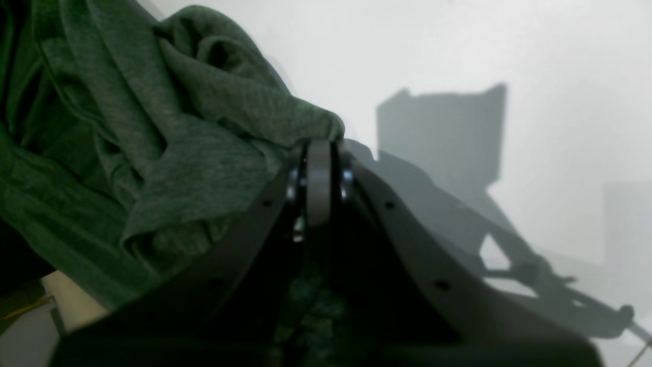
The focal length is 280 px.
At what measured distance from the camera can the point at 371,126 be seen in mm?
109

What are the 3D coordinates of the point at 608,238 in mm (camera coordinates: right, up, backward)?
(88, -17, -85)

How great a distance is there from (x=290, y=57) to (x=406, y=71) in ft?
0.16

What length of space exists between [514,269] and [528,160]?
0.132ft

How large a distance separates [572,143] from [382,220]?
0.207 feet

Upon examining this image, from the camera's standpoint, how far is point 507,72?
0.09 m

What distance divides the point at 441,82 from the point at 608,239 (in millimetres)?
72

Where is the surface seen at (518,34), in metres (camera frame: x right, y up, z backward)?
(0.057, 0.044, -0.083)

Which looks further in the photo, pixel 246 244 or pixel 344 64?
pixel 344 64

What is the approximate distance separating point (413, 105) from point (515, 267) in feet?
0.23

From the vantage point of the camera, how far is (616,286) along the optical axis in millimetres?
88

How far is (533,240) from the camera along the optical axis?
9.5cm

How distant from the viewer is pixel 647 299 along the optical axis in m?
0.09

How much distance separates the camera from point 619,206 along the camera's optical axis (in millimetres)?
82

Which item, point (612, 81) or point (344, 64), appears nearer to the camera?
point (612, 81)

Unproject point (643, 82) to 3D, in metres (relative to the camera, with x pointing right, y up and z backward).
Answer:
(0.085, 0.027, -0.073)

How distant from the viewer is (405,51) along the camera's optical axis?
9.7cm

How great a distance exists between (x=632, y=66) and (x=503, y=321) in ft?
0.26

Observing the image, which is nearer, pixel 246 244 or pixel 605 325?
pixel 246 244

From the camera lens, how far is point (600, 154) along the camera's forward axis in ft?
0.27

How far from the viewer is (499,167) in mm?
93
